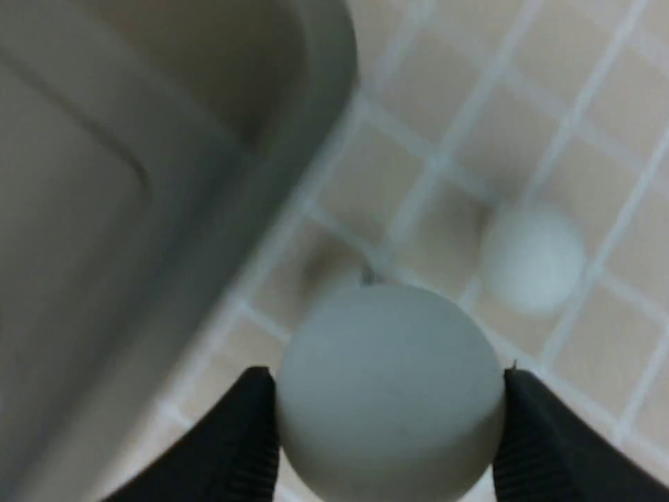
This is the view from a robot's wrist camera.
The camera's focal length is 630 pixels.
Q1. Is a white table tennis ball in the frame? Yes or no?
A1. yes

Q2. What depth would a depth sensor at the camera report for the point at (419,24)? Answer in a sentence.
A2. I'd say 290 millimeters.

